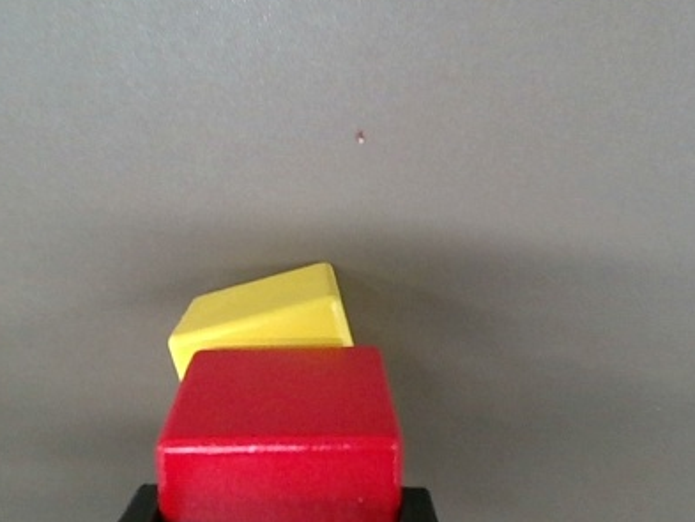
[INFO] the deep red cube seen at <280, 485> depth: 14 cm
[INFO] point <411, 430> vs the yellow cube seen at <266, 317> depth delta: 6 cm
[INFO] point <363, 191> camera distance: 23 cm
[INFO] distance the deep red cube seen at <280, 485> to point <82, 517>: 14 cm
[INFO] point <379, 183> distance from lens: 23 cm
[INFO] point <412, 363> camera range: 24 cm
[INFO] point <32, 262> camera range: 23 cm
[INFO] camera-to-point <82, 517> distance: 25 cm
